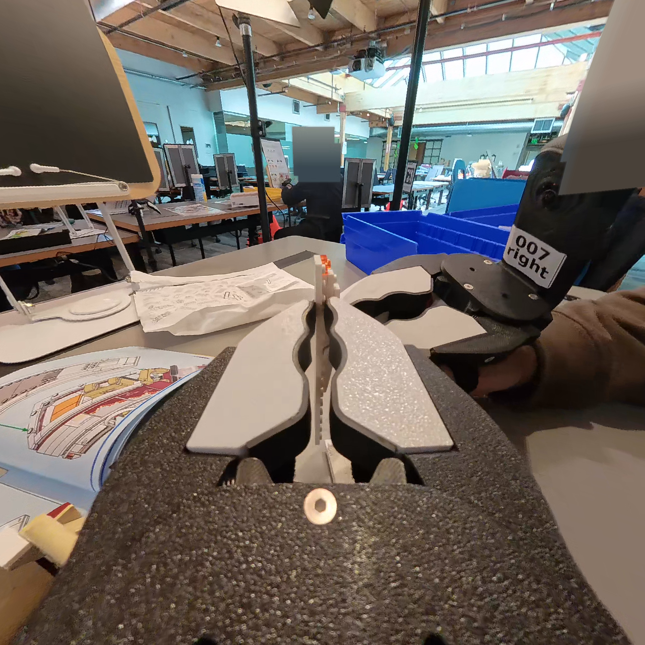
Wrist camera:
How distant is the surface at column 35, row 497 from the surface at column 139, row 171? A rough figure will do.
45 centimeters

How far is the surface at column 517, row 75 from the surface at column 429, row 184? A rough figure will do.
238 centimeters

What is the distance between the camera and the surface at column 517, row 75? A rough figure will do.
473 centimeters

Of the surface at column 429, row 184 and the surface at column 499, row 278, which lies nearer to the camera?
the surface at column 499, row 278

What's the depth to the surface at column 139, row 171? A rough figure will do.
43 centimeters

